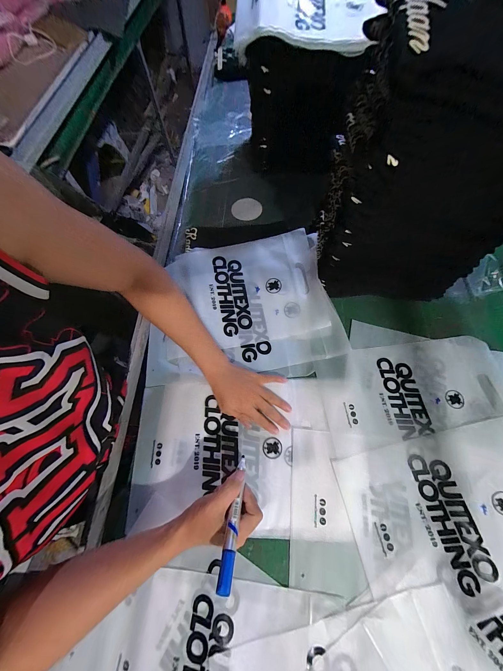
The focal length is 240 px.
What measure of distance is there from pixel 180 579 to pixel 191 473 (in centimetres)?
14.8

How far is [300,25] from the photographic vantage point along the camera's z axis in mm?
520

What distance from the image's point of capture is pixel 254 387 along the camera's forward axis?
0.466 metres

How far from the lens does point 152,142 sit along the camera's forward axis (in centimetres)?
201.2

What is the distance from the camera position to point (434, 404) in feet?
1.582

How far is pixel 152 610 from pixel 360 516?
0.359m

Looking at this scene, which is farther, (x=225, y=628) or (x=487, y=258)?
(x=487, y=258)

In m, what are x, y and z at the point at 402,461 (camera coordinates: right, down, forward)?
(0.277, 0.231, 0.440)

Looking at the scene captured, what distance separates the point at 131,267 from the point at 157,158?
7.551 ft

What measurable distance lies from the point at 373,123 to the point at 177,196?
0.616 m

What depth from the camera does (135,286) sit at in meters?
0.374

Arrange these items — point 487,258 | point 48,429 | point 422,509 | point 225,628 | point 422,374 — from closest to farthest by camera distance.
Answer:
point 48,429 → point 225,628 → point 422,509 → point 422,374 → point 487,258

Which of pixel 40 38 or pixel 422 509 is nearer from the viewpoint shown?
pixel 422 509

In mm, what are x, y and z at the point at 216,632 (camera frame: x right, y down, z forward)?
(-52, 442, 358)

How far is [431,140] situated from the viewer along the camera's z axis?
29.1 centimetres

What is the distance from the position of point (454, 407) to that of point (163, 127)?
2.637 m

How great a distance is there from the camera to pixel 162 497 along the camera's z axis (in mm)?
421

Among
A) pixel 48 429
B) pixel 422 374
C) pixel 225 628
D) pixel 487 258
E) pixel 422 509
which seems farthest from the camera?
pixel 487 258

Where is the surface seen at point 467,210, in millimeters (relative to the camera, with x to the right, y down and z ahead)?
(326, -189, 363)

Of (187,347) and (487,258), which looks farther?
(487,258)

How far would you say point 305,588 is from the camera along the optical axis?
37.4cm

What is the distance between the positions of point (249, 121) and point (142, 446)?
1078 mm

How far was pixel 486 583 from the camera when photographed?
0.374 metres
